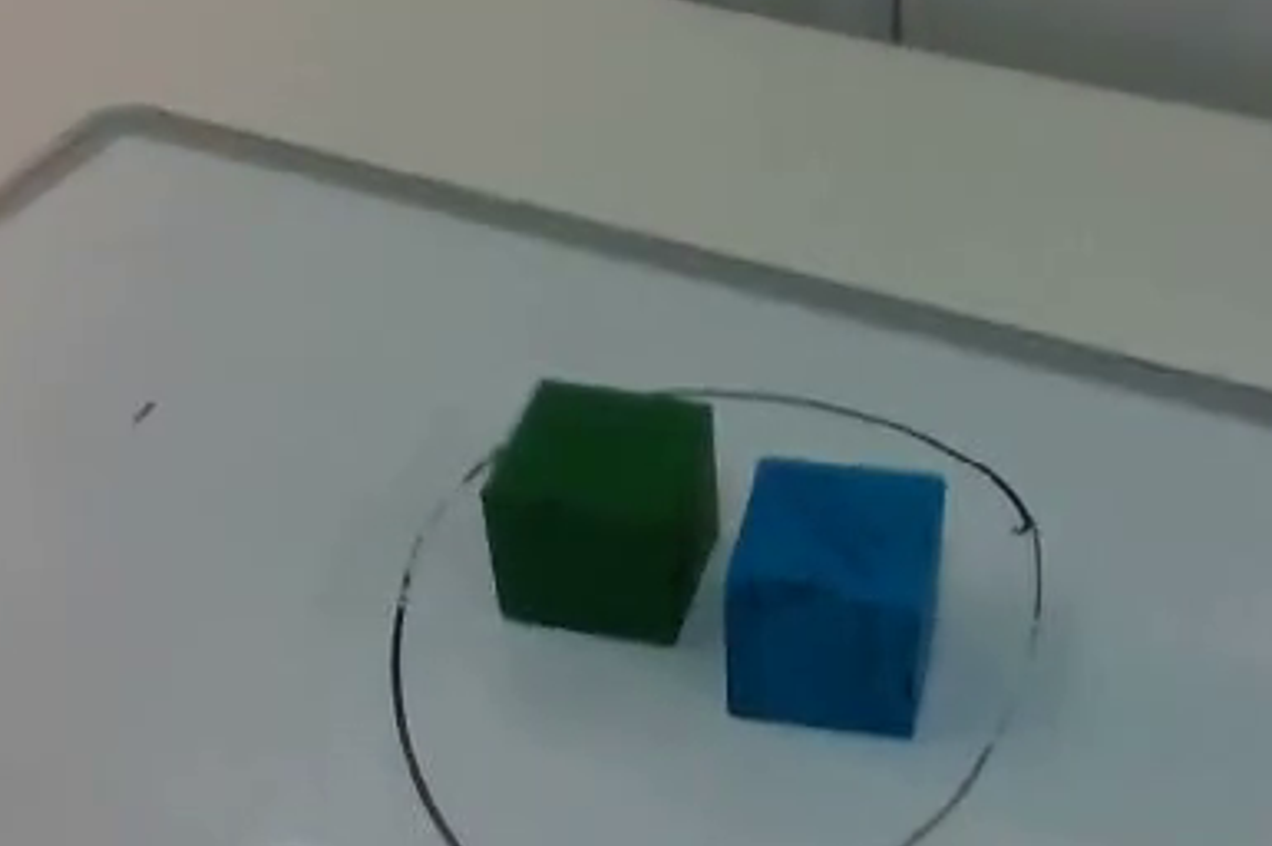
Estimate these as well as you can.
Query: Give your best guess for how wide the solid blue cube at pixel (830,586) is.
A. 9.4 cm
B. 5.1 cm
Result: B
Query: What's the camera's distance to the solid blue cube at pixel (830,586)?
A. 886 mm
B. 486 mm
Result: B
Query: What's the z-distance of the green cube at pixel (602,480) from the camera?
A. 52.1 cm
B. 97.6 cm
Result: A
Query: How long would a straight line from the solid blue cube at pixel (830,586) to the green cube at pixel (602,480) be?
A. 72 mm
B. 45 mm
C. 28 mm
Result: A
